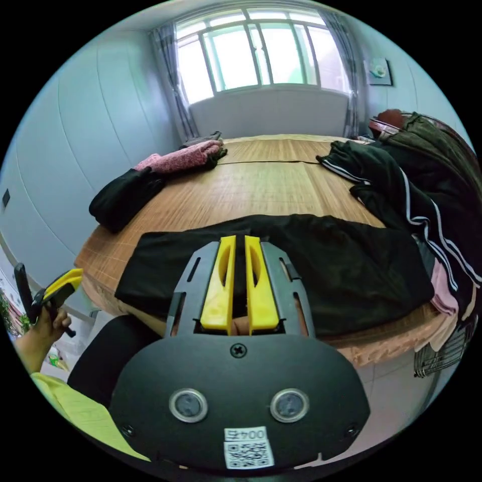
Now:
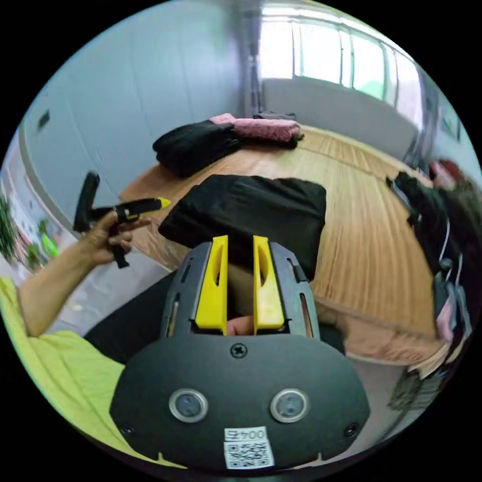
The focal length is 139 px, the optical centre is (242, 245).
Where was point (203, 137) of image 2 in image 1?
[123, 191]
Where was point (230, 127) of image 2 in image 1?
[148, 170]
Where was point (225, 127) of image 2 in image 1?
[143, 172]
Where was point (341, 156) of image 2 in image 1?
[264, 156]
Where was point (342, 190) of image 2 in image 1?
[257, 192]
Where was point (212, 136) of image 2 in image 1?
[131, 187]
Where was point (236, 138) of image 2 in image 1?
[159, 178]
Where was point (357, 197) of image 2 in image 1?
[275, 193]
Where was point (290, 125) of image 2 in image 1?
[203, 147]
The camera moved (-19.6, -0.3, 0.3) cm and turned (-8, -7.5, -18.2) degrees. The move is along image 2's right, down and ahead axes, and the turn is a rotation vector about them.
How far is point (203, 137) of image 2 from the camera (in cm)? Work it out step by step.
Same point in image 1: (123, 191)
Lens distortion: too large to triangulate
Depth ≈ 46.7 cm
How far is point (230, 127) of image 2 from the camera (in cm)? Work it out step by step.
Same point in image 1: (148, 170)
Lens distortion: too large to triangulate
Depth ≈ 53.8 cm
